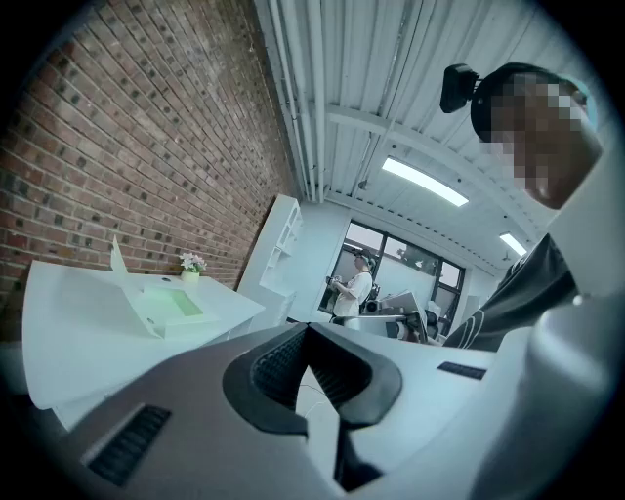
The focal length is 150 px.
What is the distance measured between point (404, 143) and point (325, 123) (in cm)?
96.4

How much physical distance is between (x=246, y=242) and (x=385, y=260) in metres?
2.86

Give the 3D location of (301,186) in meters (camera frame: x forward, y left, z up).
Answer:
(2.659, 0.149, 1.207)

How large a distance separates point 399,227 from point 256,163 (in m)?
2.96

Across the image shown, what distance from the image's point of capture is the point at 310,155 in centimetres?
174.5

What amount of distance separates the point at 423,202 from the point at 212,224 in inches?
121.99

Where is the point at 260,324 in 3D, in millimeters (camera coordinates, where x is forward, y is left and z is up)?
(1532, 558, -861)

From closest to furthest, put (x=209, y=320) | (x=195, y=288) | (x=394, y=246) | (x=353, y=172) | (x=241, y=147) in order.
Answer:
(x=209, y=320) → (x=195, y=288) → (x=241, y=147) → (x=353, y=172) → (x=394, y=246)

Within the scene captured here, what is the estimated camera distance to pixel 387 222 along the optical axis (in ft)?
9.47

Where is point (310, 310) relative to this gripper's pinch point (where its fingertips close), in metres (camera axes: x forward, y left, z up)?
(2.613, -0.010, -1.118)

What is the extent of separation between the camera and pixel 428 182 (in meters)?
1.35

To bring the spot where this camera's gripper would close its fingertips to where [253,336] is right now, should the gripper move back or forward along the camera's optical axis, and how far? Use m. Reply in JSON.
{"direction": "back", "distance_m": 0.029}

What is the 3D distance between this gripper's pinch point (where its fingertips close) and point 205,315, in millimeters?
707

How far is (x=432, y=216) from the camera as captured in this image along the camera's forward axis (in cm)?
238.3

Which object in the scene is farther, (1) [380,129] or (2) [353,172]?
(2) [353,172]

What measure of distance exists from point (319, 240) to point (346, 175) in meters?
1.34

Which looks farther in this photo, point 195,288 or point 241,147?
point 241,147

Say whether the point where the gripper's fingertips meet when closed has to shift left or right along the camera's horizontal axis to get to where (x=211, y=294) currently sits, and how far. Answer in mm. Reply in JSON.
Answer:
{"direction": "left", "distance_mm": 636}

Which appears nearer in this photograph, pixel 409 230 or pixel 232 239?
pixel 232 239

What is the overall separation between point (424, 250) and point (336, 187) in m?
2.64

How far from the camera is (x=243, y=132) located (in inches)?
36.03

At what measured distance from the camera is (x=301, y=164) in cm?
199.5

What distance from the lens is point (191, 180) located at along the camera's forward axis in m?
0.72

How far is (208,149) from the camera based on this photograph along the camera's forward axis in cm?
72.3

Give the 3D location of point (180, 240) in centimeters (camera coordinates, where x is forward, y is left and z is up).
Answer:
(78.6, 84.7, 5.8)

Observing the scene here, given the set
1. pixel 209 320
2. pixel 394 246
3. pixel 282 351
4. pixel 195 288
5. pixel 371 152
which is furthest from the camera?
pixel 394 246

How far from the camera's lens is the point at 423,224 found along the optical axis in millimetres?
2755
